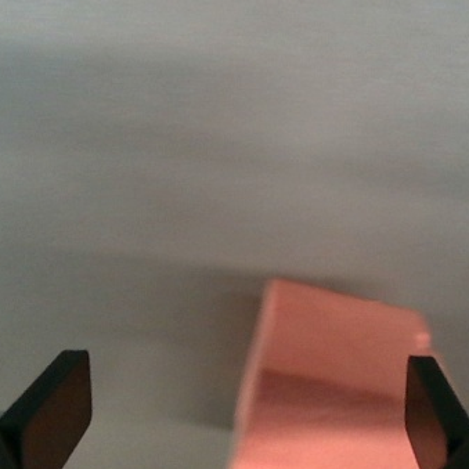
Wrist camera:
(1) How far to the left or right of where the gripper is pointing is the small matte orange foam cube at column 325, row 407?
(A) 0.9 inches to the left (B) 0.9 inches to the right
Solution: (B)
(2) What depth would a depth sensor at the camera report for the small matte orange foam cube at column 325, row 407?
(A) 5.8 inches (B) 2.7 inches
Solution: (A)
